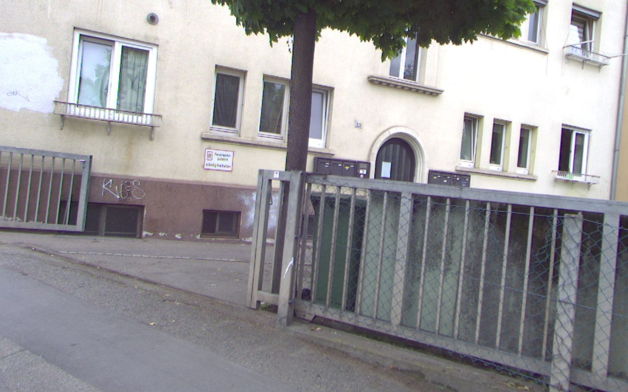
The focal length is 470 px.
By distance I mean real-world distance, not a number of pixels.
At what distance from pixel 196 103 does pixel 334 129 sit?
102 inches

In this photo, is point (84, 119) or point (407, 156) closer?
point (84, 119)

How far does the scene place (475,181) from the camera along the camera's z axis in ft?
33.9

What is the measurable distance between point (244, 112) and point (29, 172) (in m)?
3.35

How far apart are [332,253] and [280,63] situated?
3.45 m

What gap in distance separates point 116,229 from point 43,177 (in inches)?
50.1

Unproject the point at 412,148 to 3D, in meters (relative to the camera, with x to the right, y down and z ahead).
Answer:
(2.07, -0.97, 9.71)

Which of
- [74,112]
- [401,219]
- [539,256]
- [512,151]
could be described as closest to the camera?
[539,256]

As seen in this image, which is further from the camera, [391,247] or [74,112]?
[74,112]

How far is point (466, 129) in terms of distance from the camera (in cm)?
1079

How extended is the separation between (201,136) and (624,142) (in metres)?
11.2

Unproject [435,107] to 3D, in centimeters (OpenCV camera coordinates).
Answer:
(259, -180, 977)

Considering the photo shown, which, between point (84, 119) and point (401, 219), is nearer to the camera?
point (401, 219)

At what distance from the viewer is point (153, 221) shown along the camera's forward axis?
7.58 meters

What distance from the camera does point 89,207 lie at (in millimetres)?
7434

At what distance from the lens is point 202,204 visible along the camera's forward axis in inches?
310

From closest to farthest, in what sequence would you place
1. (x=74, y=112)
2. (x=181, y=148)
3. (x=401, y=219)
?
(x=401, y=219) < (x=74, y=112) < (x=181, y=148)

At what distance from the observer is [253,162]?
829cm

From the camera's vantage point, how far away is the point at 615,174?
12068mm

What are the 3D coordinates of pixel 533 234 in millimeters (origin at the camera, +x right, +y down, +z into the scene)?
(1423, 236, 3002)

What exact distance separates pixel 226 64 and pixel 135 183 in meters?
2.44

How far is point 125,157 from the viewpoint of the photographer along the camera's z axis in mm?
7444

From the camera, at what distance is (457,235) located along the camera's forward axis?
337 cm
